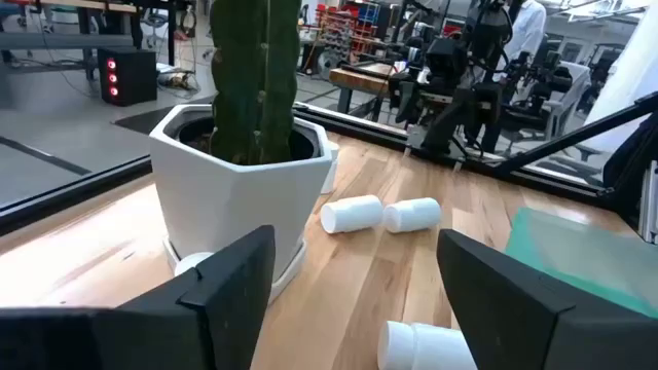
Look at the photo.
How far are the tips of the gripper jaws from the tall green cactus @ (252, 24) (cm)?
Looks like 16.6cm.
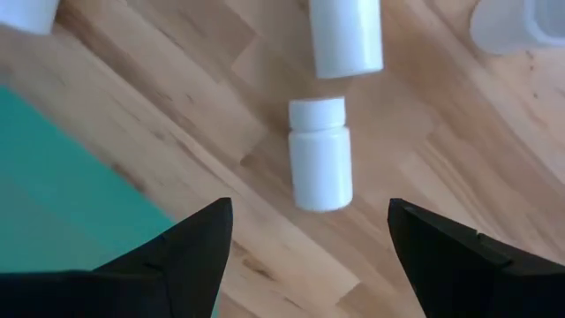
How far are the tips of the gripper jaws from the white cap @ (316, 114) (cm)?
Looks like 7.6cm.
